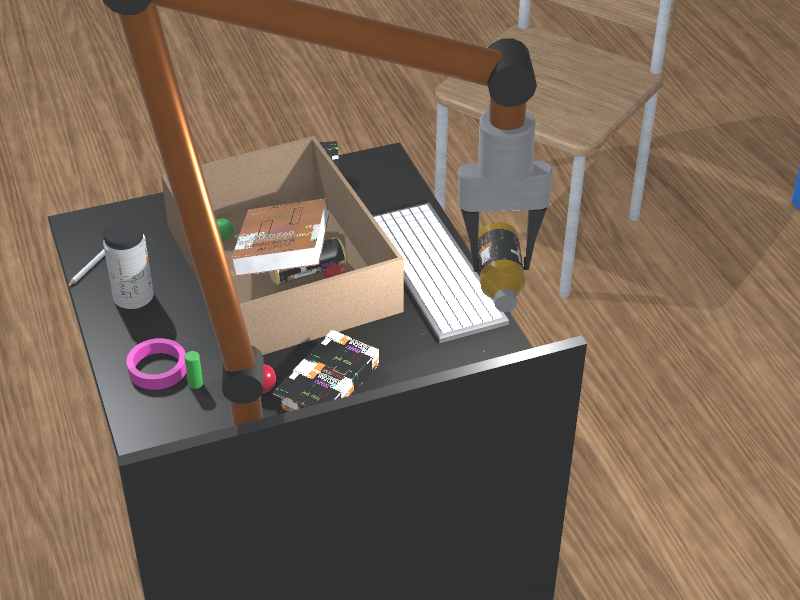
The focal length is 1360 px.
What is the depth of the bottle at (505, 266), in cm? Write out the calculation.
Actual size ≈ 6.0 cm
Opposite edges: (479, 270), (522, 264)
Size in the image = √((522 − 479)² + (270 − 264)²) = 43 px
Distance from the camera = focal length × actual size ÷ size in the image = 1360 × 6.0 ÷ 43 = 189.8 cm
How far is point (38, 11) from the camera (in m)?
4.491
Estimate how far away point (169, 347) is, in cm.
228.4
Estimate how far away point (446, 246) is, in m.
2.488
